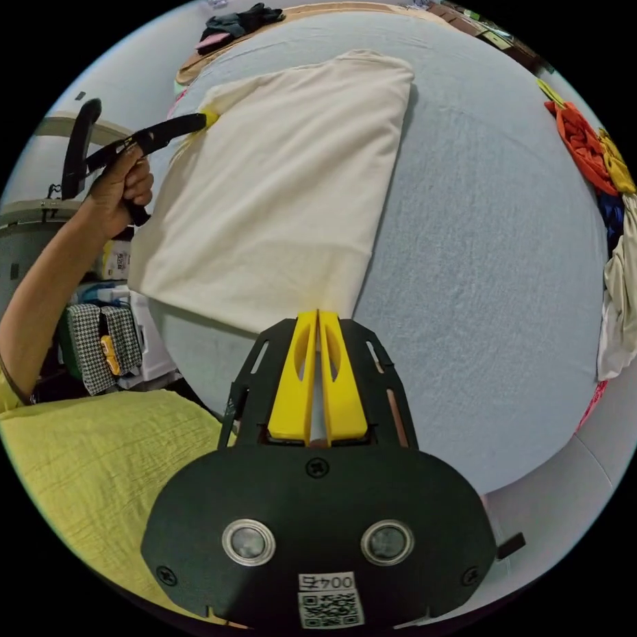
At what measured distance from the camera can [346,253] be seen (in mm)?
207

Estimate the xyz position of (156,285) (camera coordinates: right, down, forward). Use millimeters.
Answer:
(-258, -54, 240)

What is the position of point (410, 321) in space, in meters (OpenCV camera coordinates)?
(0.107, 0.003, 0.207)

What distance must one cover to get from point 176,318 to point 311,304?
25.0cm

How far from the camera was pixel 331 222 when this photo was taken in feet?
0.676

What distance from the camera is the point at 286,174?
0.675 feet

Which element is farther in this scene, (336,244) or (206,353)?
(206,353)

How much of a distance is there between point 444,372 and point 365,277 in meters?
0.157

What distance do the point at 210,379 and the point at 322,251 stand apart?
27.8 centimetres

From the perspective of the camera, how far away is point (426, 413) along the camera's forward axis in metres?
0.226

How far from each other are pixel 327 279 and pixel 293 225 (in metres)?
0.078

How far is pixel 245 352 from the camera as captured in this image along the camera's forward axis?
0.890ft

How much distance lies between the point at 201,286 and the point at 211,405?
0.721 ft

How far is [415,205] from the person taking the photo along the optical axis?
0.186 m

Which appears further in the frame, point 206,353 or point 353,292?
point 206,353

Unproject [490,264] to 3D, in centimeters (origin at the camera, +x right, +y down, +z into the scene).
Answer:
(21.1, -6.8, 17.4)

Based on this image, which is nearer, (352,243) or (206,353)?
(352,243)

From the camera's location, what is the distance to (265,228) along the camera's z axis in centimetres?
22.0

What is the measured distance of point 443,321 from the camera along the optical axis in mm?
199

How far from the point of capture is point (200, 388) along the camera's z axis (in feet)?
1.001

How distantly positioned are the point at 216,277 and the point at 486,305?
13.98 inches
